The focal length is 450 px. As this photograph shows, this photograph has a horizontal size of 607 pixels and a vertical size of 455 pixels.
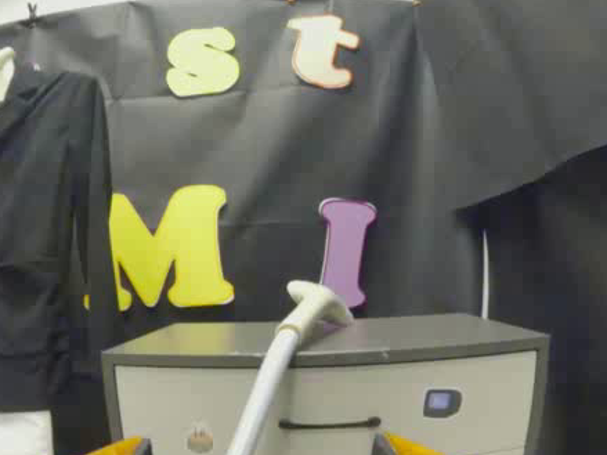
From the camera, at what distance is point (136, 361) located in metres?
0.464

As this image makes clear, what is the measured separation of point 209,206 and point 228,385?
2.137 feet

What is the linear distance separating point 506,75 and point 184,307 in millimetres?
908

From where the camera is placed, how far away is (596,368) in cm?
57.9

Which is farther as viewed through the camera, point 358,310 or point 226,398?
point 358,310

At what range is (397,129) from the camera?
111.2 centimetres

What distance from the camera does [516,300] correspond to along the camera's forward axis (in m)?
0.861

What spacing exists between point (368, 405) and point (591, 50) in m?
0.640

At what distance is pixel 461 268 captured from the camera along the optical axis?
101.8 centimetres

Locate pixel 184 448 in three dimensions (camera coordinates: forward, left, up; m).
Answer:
(0.446, 0.136, -0.295)

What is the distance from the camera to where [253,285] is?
102.8 centimetres

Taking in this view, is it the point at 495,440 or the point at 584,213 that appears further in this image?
the point at 584,213

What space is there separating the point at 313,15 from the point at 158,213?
773 mm

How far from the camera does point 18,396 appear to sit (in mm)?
471

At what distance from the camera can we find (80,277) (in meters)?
0.583

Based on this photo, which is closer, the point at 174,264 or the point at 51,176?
the point at 51,176

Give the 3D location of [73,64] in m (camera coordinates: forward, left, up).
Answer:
(1.098, 0.653, 0.569)
